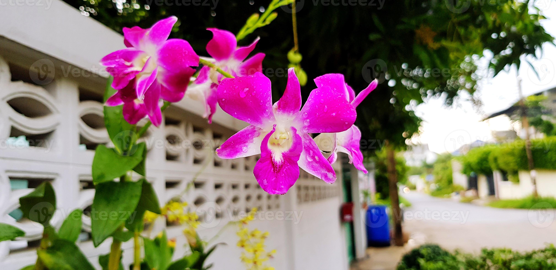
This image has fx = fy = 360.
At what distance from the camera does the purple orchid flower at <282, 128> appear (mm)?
Around 172 millimeters.
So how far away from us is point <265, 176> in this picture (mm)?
167 millimeters.
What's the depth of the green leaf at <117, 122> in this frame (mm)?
About 216 millimeters.
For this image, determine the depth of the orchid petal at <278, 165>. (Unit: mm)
The depth is 169 millimeters.
